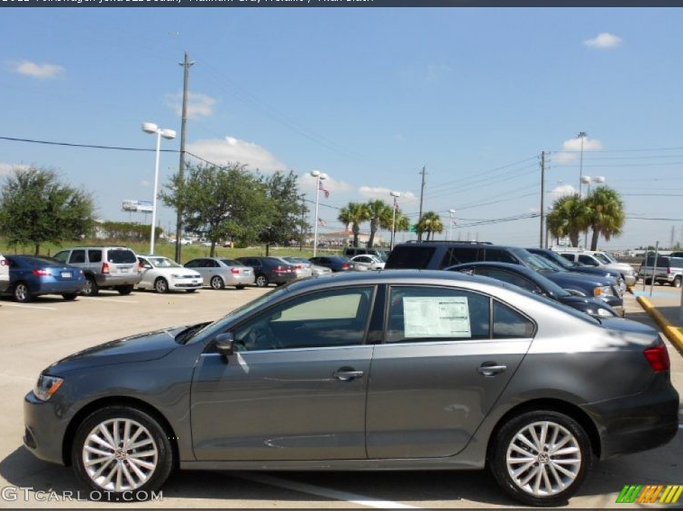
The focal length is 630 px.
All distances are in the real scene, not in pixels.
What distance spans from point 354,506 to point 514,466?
1.14m

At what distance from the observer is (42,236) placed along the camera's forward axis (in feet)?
100

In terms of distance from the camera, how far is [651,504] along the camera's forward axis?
4.45 metres

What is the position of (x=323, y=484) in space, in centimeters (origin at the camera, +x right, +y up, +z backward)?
(-14, -171, -472)

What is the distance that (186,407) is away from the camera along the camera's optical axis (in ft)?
14.2

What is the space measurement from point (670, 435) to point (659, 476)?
0.66 metres

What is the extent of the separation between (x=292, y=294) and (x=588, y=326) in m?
2.18

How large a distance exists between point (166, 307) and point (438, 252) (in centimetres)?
867

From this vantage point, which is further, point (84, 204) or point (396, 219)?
point (396, 219)

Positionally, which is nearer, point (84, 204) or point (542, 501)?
point (542, 501)

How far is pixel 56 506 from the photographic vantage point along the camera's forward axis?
14.2ft

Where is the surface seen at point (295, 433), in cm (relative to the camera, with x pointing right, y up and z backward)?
(-32, -122, -432)

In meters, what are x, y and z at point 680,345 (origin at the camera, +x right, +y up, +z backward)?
(6.20, -1.64, -11.46)

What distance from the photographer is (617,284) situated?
17209mm

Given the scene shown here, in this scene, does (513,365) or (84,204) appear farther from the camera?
(84,204)

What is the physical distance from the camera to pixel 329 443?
4.32 metres

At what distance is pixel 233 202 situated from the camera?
34641 millimetres

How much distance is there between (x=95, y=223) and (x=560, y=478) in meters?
33.7

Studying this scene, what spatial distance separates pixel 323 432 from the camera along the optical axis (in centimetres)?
431

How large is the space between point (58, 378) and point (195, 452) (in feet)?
3.73

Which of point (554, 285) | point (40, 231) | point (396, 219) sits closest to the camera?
point (554, 285)

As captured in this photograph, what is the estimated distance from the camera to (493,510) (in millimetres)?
4292

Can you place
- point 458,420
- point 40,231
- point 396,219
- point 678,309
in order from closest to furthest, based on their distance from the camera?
point 458,420, point 678,309, point 40,231, point 396,219
